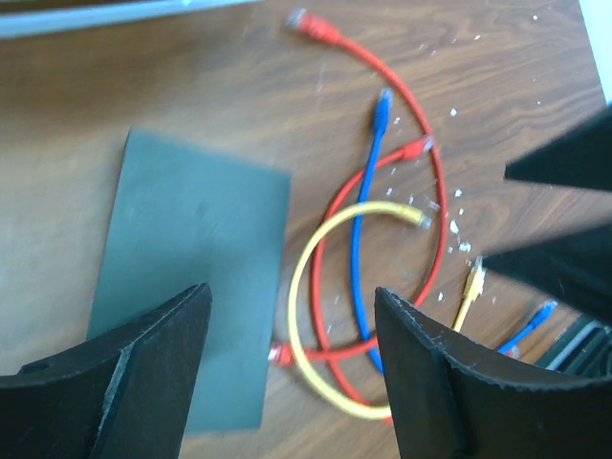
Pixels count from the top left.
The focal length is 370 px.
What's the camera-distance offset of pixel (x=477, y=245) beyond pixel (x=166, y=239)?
approximately 174 mm
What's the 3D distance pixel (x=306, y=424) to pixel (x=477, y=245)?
approximately 240 mm
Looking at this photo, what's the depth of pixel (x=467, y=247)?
approximately 366 mm
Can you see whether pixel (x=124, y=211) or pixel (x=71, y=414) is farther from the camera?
pixel (x=124, y=211)
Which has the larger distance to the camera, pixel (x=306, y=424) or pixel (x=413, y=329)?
pixel (x=306, y=424)
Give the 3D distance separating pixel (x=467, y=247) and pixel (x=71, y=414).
approximately 361 mm
